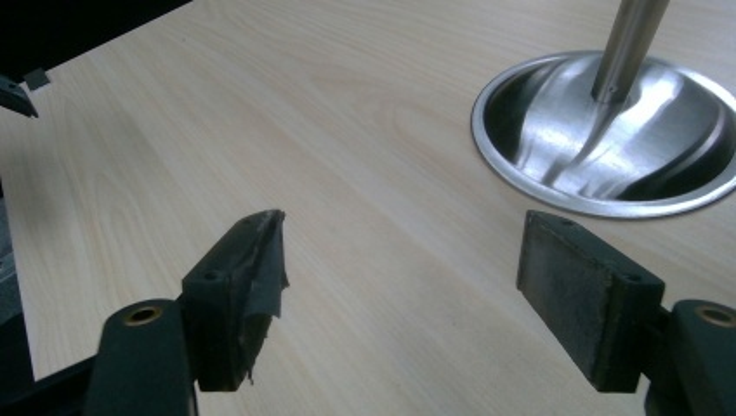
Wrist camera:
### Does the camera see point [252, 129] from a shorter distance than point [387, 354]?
No

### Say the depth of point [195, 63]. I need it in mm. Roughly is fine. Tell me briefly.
From the lens, point [195, 63] is about 363 millimeters away.

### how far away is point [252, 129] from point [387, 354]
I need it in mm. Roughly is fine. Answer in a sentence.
The actual distance between point [387, 354] and point [252, 129] is close to 195 millimeters.

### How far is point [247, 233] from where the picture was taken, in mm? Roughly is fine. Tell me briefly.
Measured from the camera, point [247, 233] is 85 millimeters away.

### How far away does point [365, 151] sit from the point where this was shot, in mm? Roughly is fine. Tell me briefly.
The z-distance from the camera to point [365, 151] is 247 millimeters.

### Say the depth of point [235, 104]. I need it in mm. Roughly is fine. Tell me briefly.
Point [235, 104] is at a depth of 307 millimeters.

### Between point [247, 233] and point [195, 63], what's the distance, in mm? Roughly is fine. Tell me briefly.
Between point [247, 233] and point [195, 63], the distance is 343 millimeters.

